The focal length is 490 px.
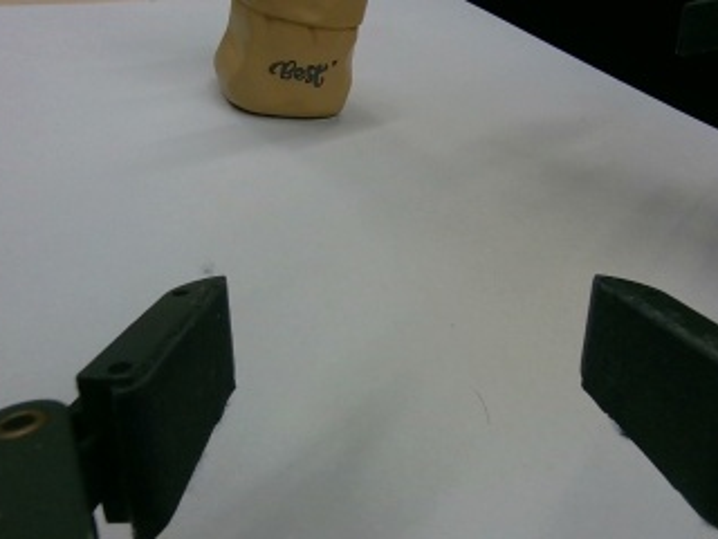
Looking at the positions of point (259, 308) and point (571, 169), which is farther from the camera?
point (571, 169)

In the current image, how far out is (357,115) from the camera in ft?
1.082

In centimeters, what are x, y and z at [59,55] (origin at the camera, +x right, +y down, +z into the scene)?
(-18.3, -13.1, 29.7)

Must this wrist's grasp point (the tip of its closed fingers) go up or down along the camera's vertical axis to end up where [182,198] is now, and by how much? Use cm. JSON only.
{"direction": "up", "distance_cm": 3.9}

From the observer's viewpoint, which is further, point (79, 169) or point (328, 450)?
point (79, 169)

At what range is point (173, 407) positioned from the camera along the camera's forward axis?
0.072 meters

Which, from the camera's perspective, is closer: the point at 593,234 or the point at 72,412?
the point at 72,412

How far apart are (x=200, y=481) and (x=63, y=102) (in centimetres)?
22.4

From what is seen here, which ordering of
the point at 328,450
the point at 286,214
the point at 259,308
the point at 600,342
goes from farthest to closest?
the point at 286,214
the point at 259,308
the point at 328,450
the point at 600,342

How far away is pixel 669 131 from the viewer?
0.448 meters

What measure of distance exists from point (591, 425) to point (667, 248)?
168 mm

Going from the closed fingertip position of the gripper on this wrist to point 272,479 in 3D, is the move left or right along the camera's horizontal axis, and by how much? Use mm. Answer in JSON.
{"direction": "left", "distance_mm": 39}

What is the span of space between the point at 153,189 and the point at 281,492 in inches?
5.99

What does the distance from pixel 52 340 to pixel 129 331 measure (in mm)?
110

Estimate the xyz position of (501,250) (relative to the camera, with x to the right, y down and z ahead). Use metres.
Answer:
(0.076, -0.010, 0.257)

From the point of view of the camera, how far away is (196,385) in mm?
80

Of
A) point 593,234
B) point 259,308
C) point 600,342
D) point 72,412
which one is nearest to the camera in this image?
point 72,412

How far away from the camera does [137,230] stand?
0.207 m

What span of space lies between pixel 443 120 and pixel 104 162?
0.228 m

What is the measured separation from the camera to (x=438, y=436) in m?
0.169

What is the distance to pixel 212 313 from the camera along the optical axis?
0.088 m

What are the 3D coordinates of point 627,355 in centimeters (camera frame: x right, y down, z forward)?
(4.9, 1.6, 8.7)

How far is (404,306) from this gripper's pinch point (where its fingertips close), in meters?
0.099

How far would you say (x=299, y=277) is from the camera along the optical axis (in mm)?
209

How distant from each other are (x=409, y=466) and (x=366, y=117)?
239 mm

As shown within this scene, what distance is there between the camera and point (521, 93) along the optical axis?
432mm

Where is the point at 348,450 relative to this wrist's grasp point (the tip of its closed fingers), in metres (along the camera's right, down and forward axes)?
(-0.016, 0.052, 0.046)
